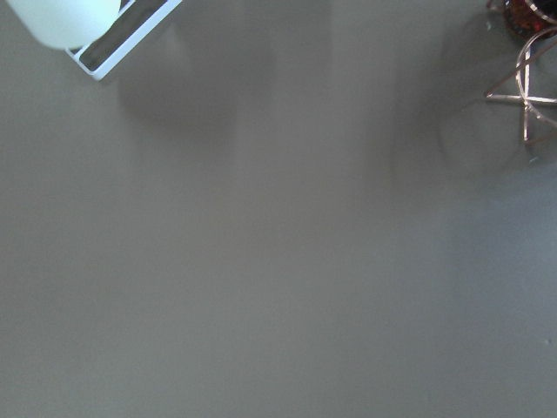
Not the pixel distance, the real one: how far is the surface at [294, 121] from the surface at [219, 157]?
Options: 0.08 metres | 0.02 metres | 0.05 metres | 0.03 metres
0.08 metres
How far apart are the surface at [10, 272] and the surface at [246, 345] in real space, point to point?
Options: 0.24 metres | 0.48 metres
0.24 metres
From the camera, how far is the surface at [219, 157]?
Options: 0.12 metres | 0.74 metres | 0.22 metres | 0.41 metres
0.41 metres
How far does the surface at [486, 48] lie from the point of view of this shot?
Options: 0.89 metres | 0.42 metres
0.42 metres
